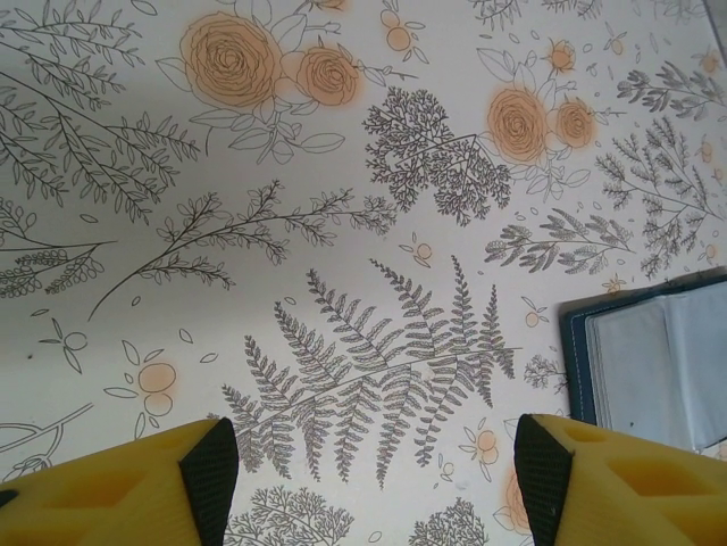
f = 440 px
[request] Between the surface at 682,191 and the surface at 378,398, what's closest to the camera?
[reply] The surface at 378,398
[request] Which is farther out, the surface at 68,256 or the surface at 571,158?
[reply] The surface at 571,158
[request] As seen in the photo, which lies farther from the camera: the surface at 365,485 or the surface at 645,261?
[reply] The surface at 645,261
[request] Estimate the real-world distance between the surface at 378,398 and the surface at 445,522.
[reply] About 71 mm
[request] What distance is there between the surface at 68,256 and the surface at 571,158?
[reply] About 249 mm
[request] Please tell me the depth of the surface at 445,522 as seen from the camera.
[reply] About 210 mm
